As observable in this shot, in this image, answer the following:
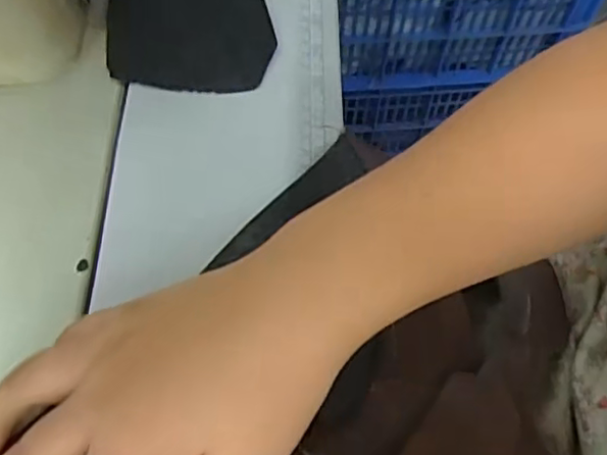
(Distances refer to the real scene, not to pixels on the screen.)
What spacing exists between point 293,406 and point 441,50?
2.337 feet

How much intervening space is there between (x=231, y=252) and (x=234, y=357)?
75 millimetres

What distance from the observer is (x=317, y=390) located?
9.44 inches

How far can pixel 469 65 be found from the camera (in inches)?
34.38

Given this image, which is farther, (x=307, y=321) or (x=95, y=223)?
(x=95, y=223)

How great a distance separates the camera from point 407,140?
3.223 feet

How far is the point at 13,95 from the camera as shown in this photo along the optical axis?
36.0cm

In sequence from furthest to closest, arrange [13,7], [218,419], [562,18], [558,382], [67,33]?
[562,18], [558,382], [67,33], [13,7], [218,419]

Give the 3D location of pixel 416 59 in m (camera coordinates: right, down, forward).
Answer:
(0.155, -0.230, 0.863)

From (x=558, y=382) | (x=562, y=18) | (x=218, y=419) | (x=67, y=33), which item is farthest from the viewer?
(x=562, y=18)

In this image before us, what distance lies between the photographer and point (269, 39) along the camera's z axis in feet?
1.221

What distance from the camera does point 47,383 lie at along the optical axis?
10.09 inches

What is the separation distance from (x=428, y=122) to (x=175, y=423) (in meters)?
0.783

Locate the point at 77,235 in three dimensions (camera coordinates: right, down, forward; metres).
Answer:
(-0.110, 0.003, 0.326)

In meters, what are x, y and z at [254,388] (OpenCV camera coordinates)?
(-0.017, 0.056, 0.237)

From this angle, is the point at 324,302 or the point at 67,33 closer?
the point at 324,302

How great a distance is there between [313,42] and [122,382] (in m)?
0.238

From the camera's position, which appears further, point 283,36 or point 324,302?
point 283,36

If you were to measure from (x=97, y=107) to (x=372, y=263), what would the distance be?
0.195m

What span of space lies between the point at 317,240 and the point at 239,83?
149 millimetres

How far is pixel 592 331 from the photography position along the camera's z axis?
1.389 feet

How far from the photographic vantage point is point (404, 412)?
1.022 ft

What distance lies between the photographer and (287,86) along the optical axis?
37.2 centimetres
